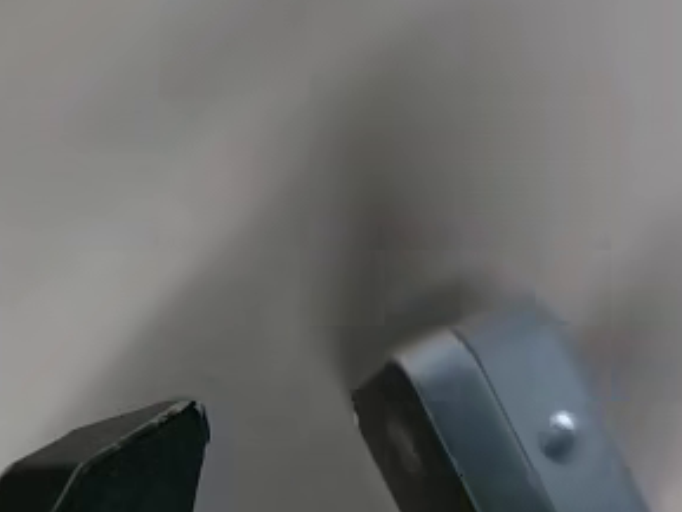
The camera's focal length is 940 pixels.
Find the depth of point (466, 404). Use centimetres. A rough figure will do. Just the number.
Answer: 12
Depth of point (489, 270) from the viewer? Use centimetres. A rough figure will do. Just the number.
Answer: 15
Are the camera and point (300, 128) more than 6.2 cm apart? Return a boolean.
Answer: True
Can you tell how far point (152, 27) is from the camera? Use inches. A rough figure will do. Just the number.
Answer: 6
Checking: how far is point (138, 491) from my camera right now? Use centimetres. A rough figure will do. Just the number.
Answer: 8
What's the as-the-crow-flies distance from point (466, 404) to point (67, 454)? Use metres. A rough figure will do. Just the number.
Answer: 0.05
